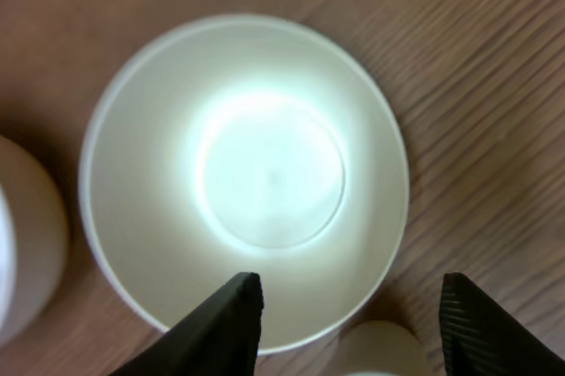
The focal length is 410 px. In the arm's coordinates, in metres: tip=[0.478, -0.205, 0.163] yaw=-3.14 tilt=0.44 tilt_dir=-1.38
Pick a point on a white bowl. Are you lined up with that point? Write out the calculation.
White bowl: at (243, 174)
Going straight down, the gripper lands at: (367, 208)
Error right in the picture ≈ -0.081 m
Error up in the picture ≈ 0.017 m
Picture right, in the arm's axes = (cos(yaw), sin(yaw)) = (cos(-3.14), sin(-3.14)) = (-1.000, -0.002)
Picture up, in the arm's axes = (-sin(yaw), cos(yaw)) = (0.002, -1.000)
Move = error right × picture right + error up × picture up = -0.081 × (-1.000, -0.002) + 0.017 × (0.002, -1.000) = (0.081, -0.017) m
Goal = tip + move = (0.478, -0.205) + (0.081, -0.017) = (0.559, -0.222) m
Length of the move = √(0.081² + (-0.017)²) = 0.083 m
Lined up (within 0.02 m)? 0.083 ≥ 0.02, so no
